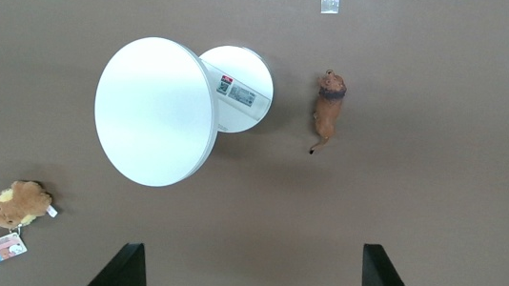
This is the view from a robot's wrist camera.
up/down move to align with the lion statue located at 328,109 (tool frame) = Up by 0.040 metres.
lateral correction for the lion statue located at 328,109 = Right.
forward reach from the jaw tips to the lion statue located at 328,109 = 0.313 metres.
